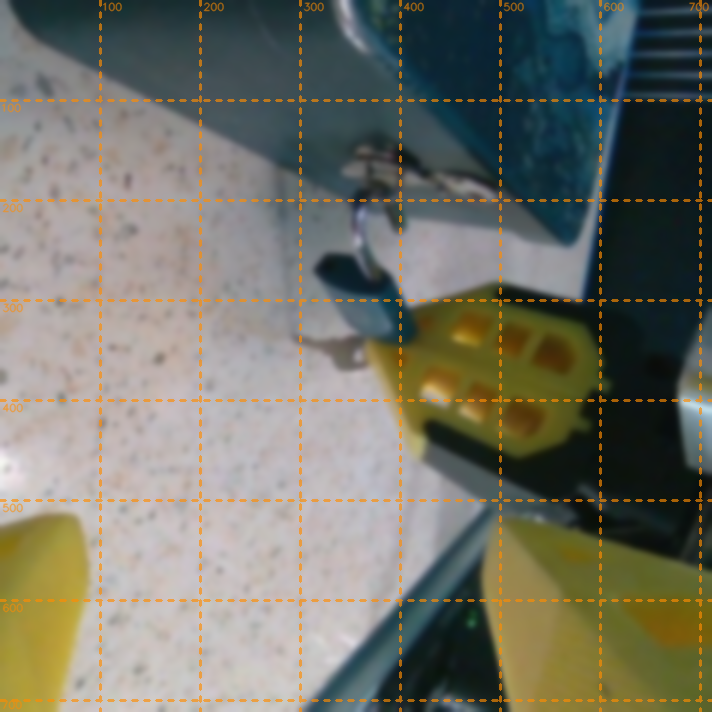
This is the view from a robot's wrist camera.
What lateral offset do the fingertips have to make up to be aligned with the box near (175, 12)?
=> 17 mm to the left
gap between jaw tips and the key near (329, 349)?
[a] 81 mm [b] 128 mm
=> b
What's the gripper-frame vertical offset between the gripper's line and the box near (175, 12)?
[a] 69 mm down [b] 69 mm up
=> b
